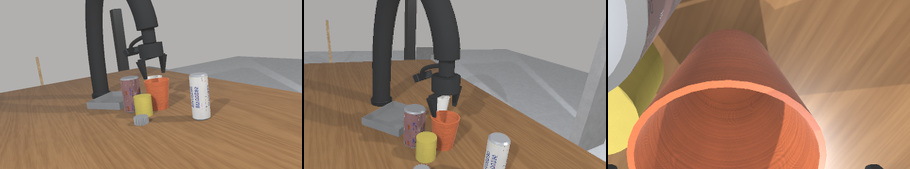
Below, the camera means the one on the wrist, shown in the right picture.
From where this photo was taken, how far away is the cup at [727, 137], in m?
0.19

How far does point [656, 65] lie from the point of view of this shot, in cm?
19

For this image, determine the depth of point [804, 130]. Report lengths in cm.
14

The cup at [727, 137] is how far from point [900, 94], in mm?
147

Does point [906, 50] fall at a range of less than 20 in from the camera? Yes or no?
yes

